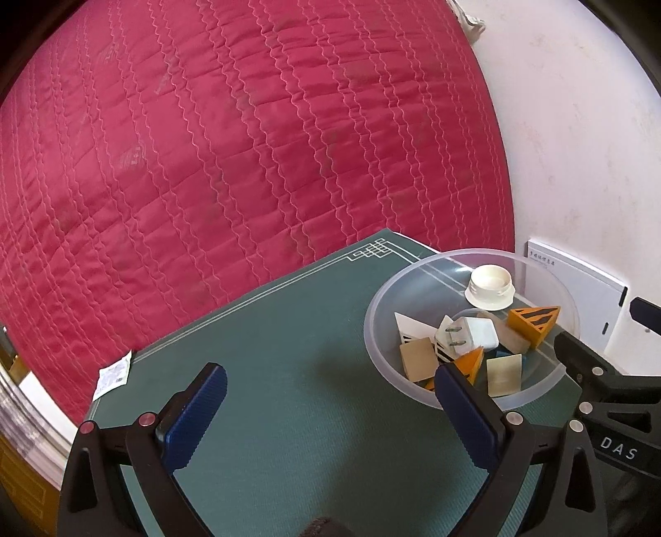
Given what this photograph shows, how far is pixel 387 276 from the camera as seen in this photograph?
14.81 inches

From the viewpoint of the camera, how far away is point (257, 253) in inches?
18.90

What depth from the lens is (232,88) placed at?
337 mm

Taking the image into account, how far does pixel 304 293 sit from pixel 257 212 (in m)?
0.18

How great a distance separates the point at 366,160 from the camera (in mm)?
471

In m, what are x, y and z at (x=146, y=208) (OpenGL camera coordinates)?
(-0.355, 0.155, -0.372)

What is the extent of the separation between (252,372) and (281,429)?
0.10 m

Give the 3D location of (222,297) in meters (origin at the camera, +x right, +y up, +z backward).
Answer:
(-0.225, -0.015, -0.484)

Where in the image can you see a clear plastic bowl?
(383, 292)

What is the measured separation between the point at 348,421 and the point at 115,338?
56.2cm

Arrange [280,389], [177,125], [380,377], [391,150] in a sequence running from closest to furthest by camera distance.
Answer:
[380,377] < [280,389] < [177,125] < [391,150]

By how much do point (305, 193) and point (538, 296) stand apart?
0.42 meters

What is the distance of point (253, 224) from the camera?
0.46 meters

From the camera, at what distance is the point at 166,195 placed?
378mm

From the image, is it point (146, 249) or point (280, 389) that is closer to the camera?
point (280, 389)

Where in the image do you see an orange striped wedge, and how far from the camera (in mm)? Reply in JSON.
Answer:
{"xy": [535, 324], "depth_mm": 173}

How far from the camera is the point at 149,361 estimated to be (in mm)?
398

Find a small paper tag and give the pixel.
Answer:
(114, 372)

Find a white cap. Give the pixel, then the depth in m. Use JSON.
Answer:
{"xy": [490, 287], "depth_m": 0.245}

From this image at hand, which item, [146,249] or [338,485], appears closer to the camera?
[338,485]

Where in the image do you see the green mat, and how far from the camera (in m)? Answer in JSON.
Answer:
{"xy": [289, 351], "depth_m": 0.310}

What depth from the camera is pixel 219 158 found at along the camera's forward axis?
0.38 meters

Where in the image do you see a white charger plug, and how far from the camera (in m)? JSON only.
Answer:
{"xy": [471, 335], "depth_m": 0.180}
